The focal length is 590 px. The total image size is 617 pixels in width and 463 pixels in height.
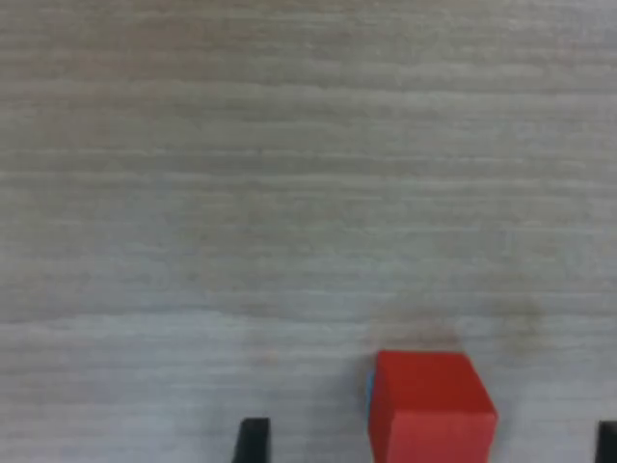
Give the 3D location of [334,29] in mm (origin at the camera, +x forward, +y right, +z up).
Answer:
(131, 6, 45)

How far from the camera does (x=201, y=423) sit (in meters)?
0.171

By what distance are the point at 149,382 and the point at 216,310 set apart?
0.030 meters

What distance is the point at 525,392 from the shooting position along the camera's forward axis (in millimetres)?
172

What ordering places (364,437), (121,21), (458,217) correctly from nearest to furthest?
(121,21)
(458,217)
(364,437)

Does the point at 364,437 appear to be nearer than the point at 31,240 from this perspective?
No

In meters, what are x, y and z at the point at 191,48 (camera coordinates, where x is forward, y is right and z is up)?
(0.132, -0.026, 0.041)

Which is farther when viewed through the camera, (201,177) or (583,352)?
(583,352)

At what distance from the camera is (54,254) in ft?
0.488

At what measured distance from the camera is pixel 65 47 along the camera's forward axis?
5.14 inches

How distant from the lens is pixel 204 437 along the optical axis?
0.566ft

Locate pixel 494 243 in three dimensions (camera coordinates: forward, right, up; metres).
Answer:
(0.153, 0.048, -0.003)

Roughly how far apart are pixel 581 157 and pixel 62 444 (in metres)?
0.161

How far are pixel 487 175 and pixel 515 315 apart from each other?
0.138ft

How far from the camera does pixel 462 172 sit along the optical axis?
0.476 ft

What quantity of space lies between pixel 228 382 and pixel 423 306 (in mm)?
58

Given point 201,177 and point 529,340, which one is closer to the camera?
point 201,177

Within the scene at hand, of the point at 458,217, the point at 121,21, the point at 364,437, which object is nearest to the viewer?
the point at 121,21

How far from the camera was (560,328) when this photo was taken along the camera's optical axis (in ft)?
0.537

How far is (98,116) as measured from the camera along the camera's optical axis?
0.136 metres

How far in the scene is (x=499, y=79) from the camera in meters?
0.137
